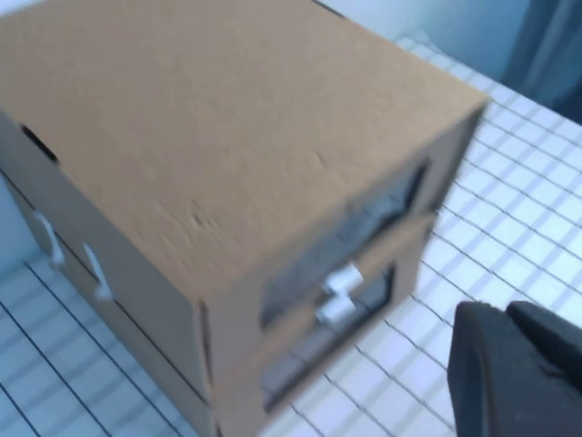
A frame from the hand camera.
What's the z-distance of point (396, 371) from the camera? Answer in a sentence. Point (396, 371) appears at a camera distance of 579 mm.
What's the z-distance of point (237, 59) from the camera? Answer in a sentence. Point (237, 59) appears at a camera distance of 443 mm.
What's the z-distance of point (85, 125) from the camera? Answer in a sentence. Point (85, 125) appears at a camera distance of 394 mm.
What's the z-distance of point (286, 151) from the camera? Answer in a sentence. Point (286, 151) appears at a camera distance of 380 mm.
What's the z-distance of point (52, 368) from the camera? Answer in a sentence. Point (52, 368) appears at a camera distance of 591 mm.
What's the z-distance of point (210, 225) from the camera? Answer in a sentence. Point (210, 225) appears at a camera distance of 340 mm.
